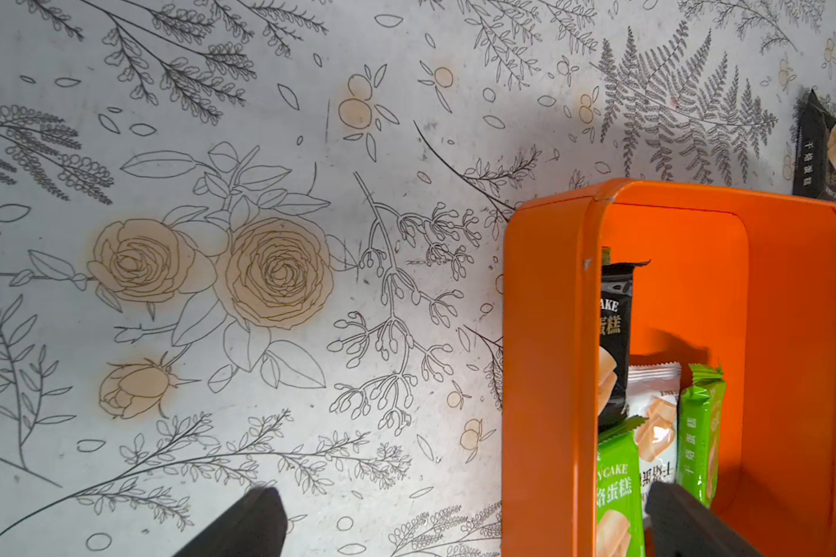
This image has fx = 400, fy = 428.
Operator: Tell me whether the hand should shift up or down, as the wrist camera sees it, to point at the green cookie packet seen at x=620, y=538.
Robot: down
Operator: Looking at the image, how far left or right of the fingertips is the storage box seen at x=749, y=282 (mm)? No need to be exact.
Robot: right: 193 mm
Operator: Compared with the jaws, is the green cookie packet seen at x=620, y=538 on the left or the right?
Robot: right
